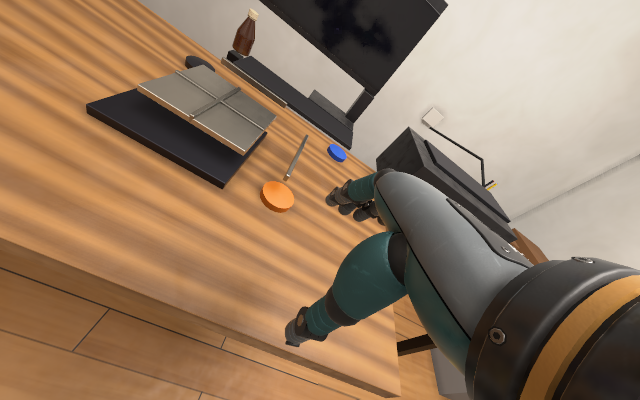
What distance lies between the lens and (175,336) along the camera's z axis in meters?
0.821

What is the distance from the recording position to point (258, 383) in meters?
0.875

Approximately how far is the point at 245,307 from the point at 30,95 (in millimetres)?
414

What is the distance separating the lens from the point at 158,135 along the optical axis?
0.364m

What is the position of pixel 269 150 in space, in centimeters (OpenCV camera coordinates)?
(-12.2, -11.9, 53.9)

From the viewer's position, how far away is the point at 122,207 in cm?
28.9

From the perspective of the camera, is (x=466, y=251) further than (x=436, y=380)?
No

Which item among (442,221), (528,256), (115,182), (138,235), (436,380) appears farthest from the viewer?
(528,256)

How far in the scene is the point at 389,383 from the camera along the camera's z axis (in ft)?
1.150

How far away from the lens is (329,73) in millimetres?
1649

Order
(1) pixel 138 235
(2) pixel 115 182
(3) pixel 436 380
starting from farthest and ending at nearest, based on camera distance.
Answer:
(3) pixel 436 380 > (2) pixel 115 182 > (1) pixel 138 235

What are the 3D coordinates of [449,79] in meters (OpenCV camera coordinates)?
(0.900, -0.837, 1.558)

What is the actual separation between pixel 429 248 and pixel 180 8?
2.216m

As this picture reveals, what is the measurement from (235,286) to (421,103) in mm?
1833

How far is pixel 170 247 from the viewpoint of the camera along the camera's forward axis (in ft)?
0.958

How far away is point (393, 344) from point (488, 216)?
499 mm

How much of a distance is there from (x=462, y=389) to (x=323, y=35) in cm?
186.5

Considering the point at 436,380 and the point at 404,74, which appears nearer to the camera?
the point at 436,380

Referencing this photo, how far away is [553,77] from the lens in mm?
1463

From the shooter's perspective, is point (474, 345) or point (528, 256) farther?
point (528, 256)

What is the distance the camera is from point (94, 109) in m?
0.330

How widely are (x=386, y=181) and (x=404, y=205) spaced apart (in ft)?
0.083

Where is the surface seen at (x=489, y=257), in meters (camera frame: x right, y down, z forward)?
(0.054, 0.018, 0.072)
